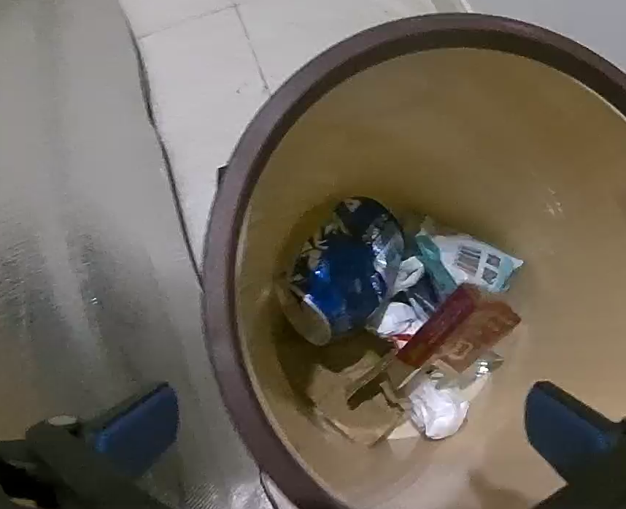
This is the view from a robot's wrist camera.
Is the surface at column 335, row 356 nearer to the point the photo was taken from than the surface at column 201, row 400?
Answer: Yes.
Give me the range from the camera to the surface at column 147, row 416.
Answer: Maybe 0.118 m.
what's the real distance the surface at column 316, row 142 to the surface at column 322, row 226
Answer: 0.100 m or so.
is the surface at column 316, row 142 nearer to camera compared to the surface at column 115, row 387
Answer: Yes.
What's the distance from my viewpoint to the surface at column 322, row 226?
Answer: It's roughly 0.350 m from the lens.
